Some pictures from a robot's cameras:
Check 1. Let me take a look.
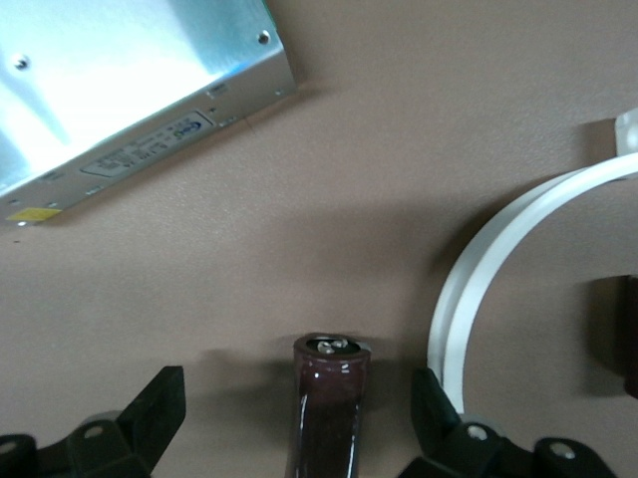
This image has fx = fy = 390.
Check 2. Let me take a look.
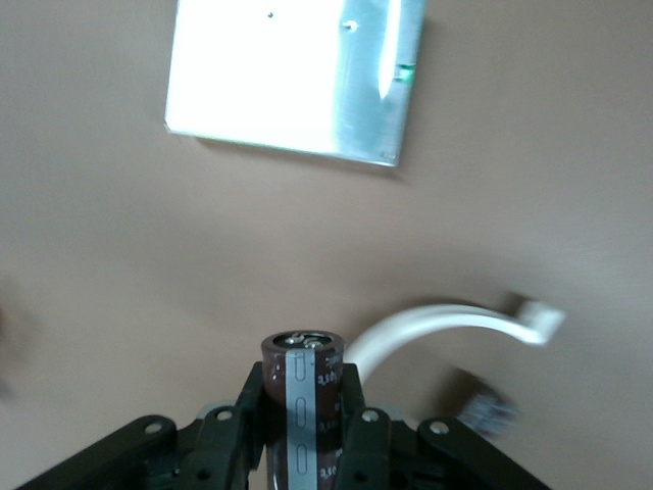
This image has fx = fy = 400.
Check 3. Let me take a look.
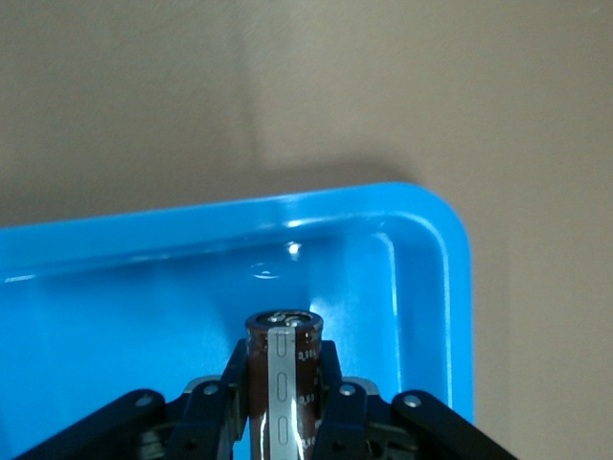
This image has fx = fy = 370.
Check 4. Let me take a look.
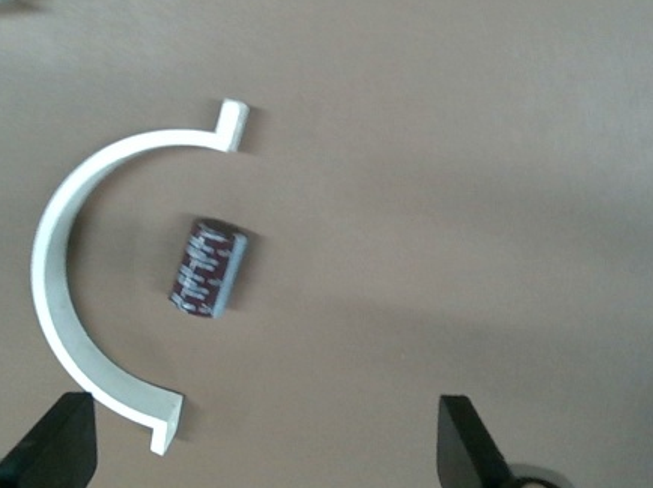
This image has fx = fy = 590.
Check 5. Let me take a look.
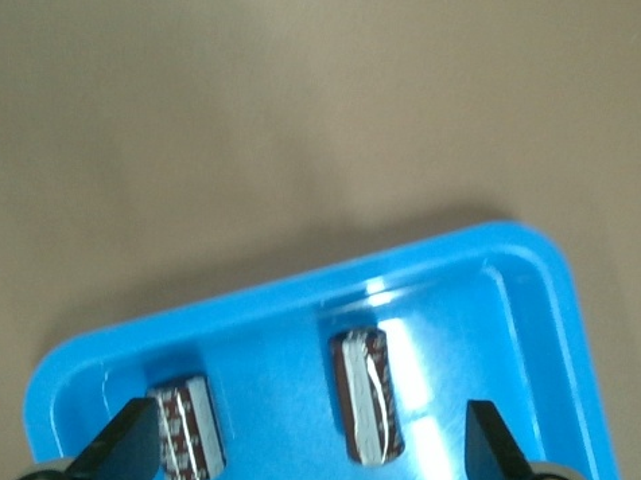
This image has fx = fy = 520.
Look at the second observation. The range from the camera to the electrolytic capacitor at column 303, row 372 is 13 centimetres.
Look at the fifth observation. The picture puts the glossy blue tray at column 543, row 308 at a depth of 25 centimetres.
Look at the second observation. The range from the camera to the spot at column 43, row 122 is 26 centimetres.
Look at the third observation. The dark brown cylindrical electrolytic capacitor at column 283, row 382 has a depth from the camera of 13 centimetres.
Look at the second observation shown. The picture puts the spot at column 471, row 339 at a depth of 27 centimetres.
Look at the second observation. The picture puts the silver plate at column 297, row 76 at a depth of 21 centimetres.
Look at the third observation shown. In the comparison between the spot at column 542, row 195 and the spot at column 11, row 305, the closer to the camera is the spot at column 11, row 305.
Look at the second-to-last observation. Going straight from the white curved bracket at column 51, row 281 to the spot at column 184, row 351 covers 8 centimetres.
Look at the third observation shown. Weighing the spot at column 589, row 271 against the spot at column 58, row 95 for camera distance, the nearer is the spot at column 58, row 95.
